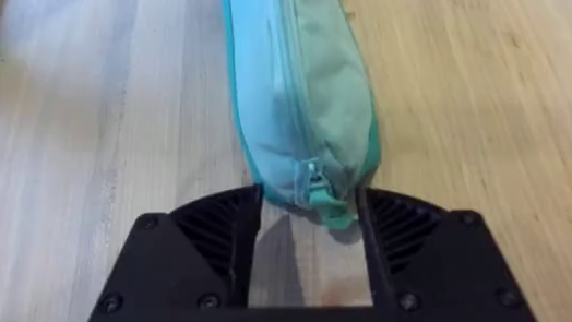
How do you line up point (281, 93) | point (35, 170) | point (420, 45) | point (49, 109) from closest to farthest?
point (281, 93)
point (420, 45)
point (35, 170)
point (49, 109)

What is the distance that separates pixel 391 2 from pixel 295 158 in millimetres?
165

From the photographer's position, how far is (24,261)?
0.277 m

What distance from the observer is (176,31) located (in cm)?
32.8

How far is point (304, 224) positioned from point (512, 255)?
4.63 inches

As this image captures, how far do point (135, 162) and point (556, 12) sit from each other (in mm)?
307

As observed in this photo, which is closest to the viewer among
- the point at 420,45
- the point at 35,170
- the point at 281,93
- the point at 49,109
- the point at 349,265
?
the point at 281,93

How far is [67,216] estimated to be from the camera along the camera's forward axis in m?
0.283

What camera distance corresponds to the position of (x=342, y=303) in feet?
0.729

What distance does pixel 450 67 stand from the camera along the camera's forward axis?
26.2 centimetres

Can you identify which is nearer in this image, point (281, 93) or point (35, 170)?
point (281, 93)

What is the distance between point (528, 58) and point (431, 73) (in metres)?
0.062

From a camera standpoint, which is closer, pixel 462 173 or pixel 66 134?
pixel 462 173

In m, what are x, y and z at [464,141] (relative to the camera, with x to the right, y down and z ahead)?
(0.110, -0.012, 0.242)

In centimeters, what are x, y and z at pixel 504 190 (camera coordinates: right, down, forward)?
(12.7, 1.7, 22.6)

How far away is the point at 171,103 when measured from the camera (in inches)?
11.87

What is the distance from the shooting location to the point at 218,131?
28.3 cm

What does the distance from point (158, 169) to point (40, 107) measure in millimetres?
126

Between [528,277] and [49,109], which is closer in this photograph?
[528,277]

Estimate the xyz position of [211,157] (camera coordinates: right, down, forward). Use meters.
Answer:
(-0.051, -0.002, 0.277)

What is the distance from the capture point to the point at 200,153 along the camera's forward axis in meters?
0.280

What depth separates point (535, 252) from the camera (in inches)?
8.27
